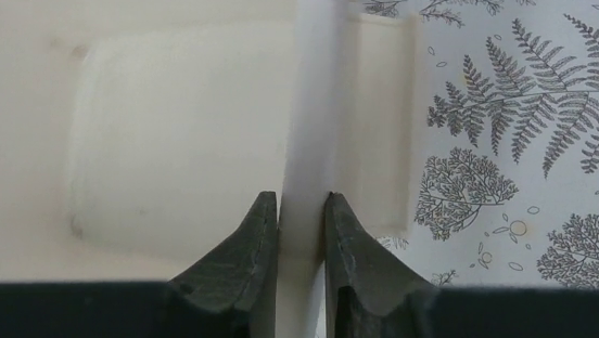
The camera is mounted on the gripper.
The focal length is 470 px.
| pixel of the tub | (113, 98) |
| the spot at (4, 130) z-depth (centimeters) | 34.9 |
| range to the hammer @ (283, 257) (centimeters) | Not in frame. |
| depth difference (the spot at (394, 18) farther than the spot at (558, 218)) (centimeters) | 5.3 |
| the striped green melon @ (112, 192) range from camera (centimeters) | No striped green melon in view. |
